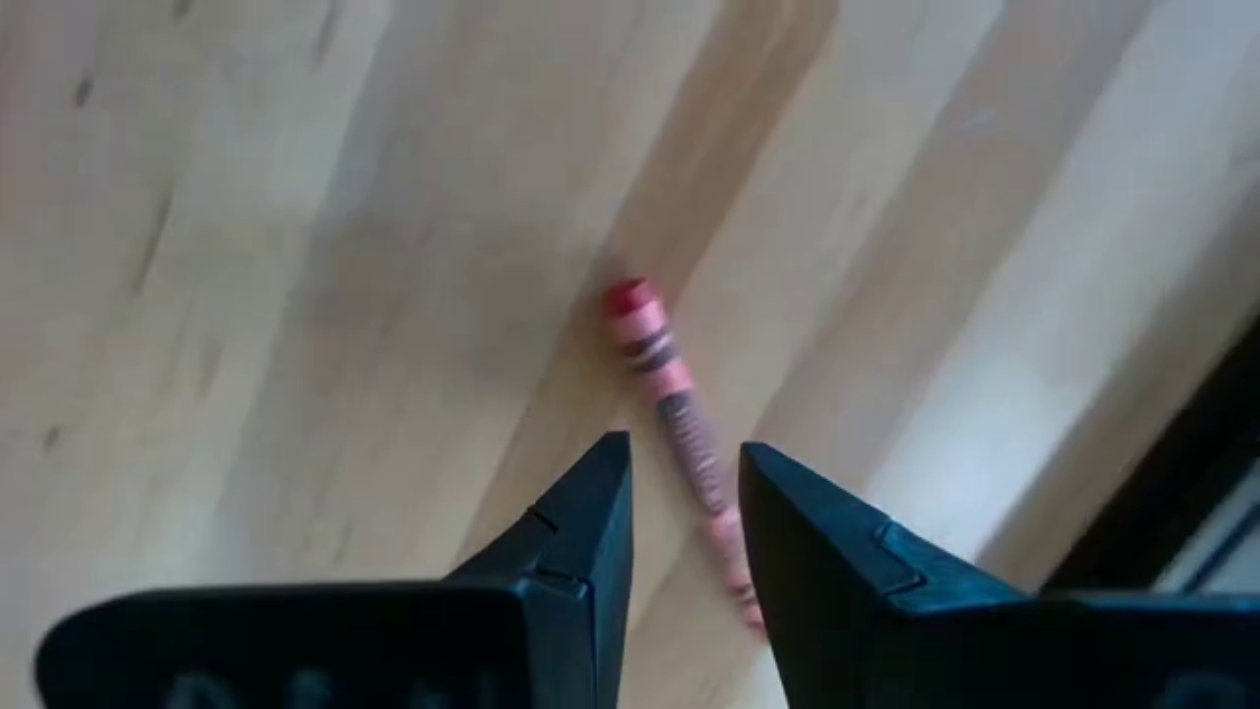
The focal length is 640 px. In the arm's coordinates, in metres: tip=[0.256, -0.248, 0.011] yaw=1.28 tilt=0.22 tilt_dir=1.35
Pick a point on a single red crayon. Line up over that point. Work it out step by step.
Single red crayon: pixel (670, 422)
Going straight down, the gripper lands at: (673, 419)
Offset right in the picture ≈ -0.001 m
Offset up in the picture ≈ 0.000 m
Picture right, in the arm's axes = (cos(yaw), sin(yaw)) = (cos(1.28), sin(1.28)) = (0.287, 0.958)
Picture up, in the arm's axes = (-sin(yaw), cos(yaw)) = (-0.958, 0.287)
Move = offset right · picture right + offset up · picture up = -0.001 · (0.287, 0.958) + 0.000 · (-0.958, 0.287) = (0.000, -0.001) m
New position = tip + move = (0.256, -0.248) + (0.000, -0.001) = (0.256, -0.249) m
Length of the move = √(0.000² + (-0.001)²) = 0.001 m
Lined up before moving (within 0.02 m)? 0.001 < 0.02, so yes
